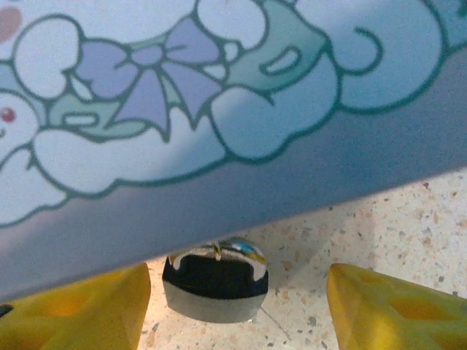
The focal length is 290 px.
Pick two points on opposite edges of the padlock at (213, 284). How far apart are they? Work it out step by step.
Real size ~ 3.3 cm
Endpoints: (166, 294), (267, 273)
Size in the image = sqrt((267 - 166)**2 + (294 - 273)**2) = 103 px
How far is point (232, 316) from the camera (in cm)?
8.9
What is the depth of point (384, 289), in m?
0.07
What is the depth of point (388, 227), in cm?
11.0
